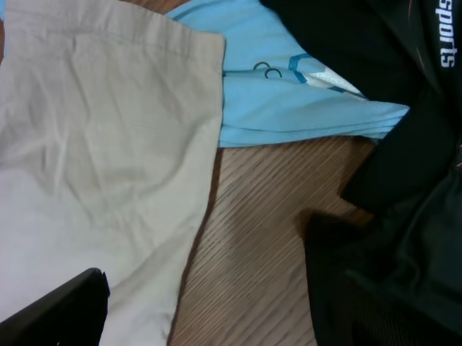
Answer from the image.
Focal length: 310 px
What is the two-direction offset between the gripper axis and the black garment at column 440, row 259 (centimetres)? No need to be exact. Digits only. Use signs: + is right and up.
18, -10
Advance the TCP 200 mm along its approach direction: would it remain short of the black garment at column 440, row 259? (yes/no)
No
